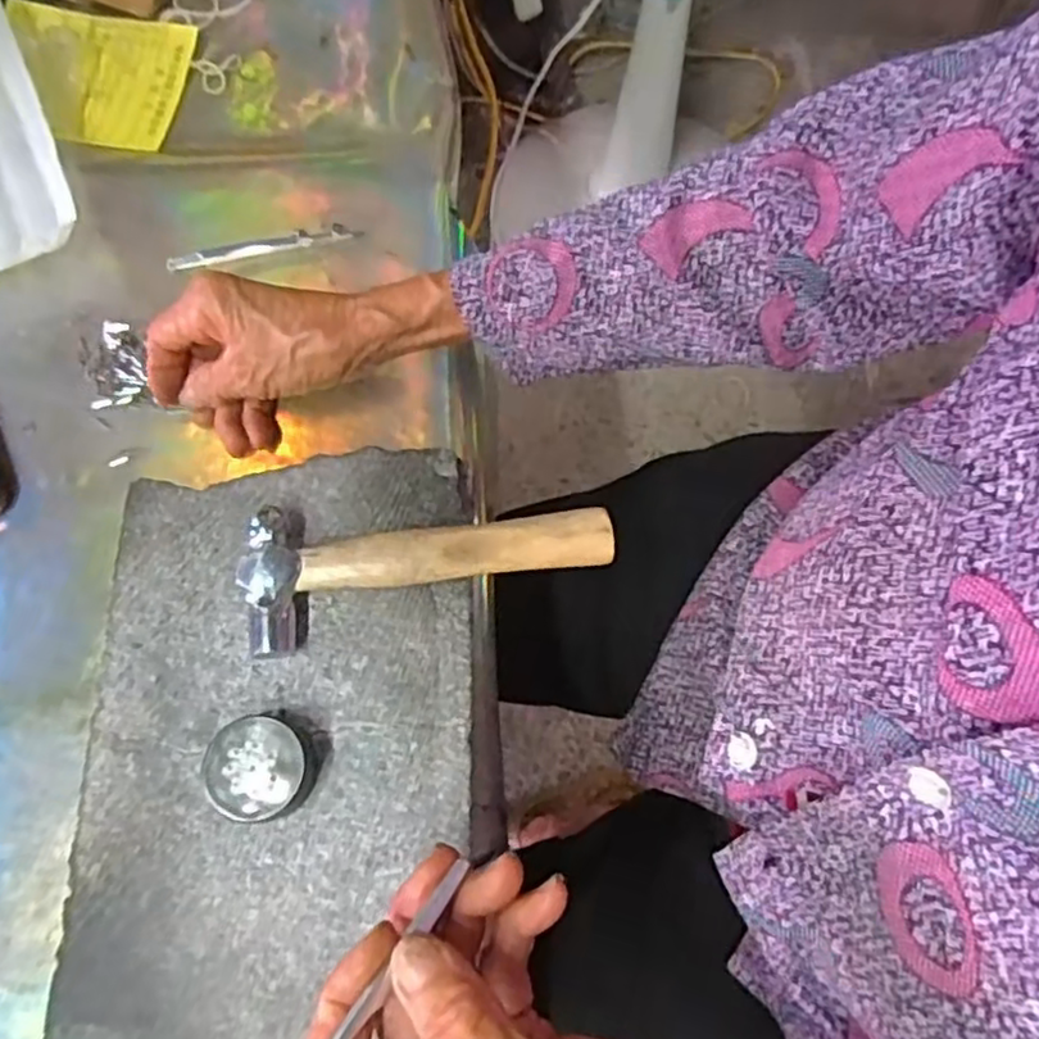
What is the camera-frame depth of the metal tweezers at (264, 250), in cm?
46.2
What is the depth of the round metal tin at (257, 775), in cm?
30.8
